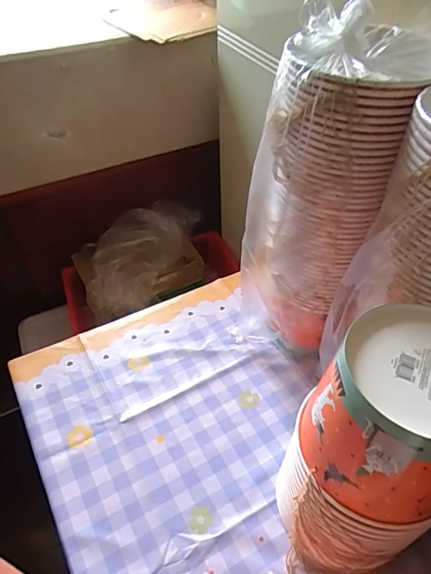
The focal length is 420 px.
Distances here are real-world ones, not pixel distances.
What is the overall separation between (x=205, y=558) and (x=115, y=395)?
0.871 feet

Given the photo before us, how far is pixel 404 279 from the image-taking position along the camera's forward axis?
0.403 meters

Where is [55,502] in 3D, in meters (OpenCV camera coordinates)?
(-0.207, 0.280, 0.545)

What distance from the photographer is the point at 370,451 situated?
0.317 metres

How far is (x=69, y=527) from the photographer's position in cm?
52.3

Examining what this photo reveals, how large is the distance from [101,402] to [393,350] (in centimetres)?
45.8

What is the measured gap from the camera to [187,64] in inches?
43.44

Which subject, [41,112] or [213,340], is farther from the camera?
[41,112]

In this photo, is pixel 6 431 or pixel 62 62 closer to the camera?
pixel 62 62

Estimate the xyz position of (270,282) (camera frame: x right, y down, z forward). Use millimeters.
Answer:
(83, -5, 638)

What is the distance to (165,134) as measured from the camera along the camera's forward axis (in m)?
1.286

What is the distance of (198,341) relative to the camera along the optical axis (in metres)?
0.739

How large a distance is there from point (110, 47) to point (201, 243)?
0.547m

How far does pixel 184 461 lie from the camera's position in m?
0.582

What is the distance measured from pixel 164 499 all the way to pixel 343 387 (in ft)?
1.117

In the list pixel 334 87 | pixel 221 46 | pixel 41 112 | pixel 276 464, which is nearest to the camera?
pixel 334 87

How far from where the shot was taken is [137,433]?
61.3 cm

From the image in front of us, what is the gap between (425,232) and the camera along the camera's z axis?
0.372 meters

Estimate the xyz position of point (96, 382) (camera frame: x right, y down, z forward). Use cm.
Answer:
(-18.9, 15.3, 67.4)

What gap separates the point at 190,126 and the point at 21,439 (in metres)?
1.180

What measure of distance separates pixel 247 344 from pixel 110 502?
32.4cm

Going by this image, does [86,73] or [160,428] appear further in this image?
[86,73]

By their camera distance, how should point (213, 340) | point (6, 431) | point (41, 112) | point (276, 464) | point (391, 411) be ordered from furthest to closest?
point (6, 431)
point (41, 112)
point (213, 340)
point (276, 464)
point (391, 411)
